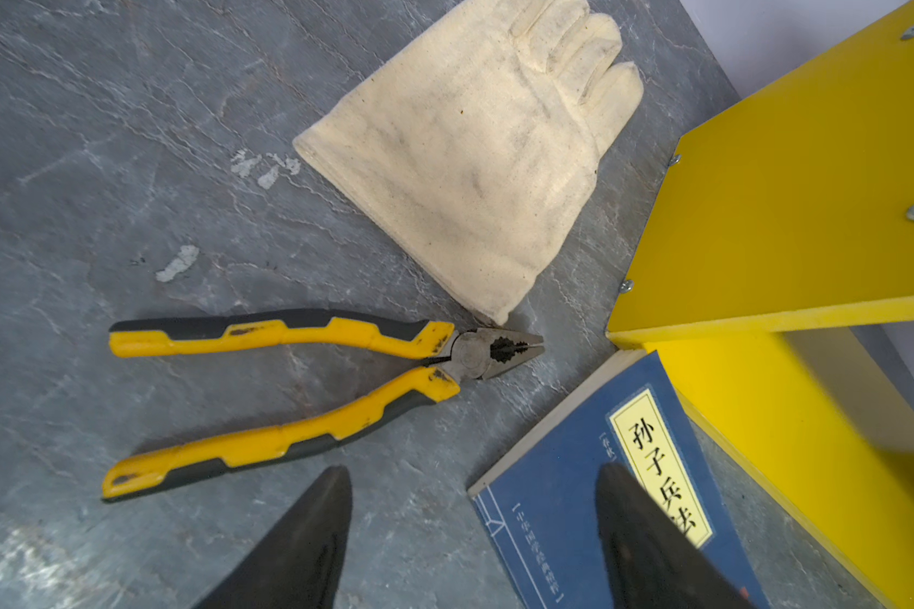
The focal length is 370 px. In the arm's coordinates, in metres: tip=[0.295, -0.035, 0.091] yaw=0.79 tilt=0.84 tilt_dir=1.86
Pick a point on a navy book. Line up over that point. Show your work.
Navy book: pixel (622, 420)
Going straight down, the gripper lands at: (378, 443)
Offset right in the picture ≈ 0.133 m
Offset up in the picture ≈ 0.004 m
Picture right, in the arm's axes = (cos(yaw), sin(yaw)) = (cos(0.79), sin(0.79)) = (0.704, 0.710)
Picture up, in the arm's axes = (-sin(yaw), cos(yaw)) = (-0.710, 0.704)
Move = offset right · picture right + offset up · picture up = 0.133 · (0.704, 0.710) + 0.004 · (-0.710, 0.704) = (0.091, 0.097) m
New position = tip + move = (0.295, -0.035) + (0.091, 0.097) = (0.386, 0.062) m
Distance to move = √(0.091² + 0.097²) = 0.133 m
Lined up before the move (within 0.02 m)? 0.133 ≥ 0.02, so no
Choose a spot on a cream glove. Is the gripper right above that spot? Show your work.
Cream glove: pixel (462, 145)
Going straight down, the gripper lands at: (378, 443)
Offset right in the picture ≈ 0.039 m
Offset up in the picture ≈ 0.145 m
Picture right, in the arm's axes = (cos(yaw), sin(yaw)) = (cos(0.79), sin(0.79)) = (0.704, 0.710)
Picture up, in the arm's axes = (-sin(yaw), cos(yaw)) = (-0.710, 0.704)
Move = offset right · picture right + offset up · picture up = 0.039 · (0.704, 0.710) + 0.145 · (-0.710, 0.704) = (-0.075, 0.130) m
New position = tip + move = (0.295, -0.035) + (-0.075, 0.130) = (0.220, 0.095) m
Distance to move = √((-0.075)² + 0.130²) = 0.150 m
Lined up (within 0.02 m)? 0.150 ≥ 0.02, so no
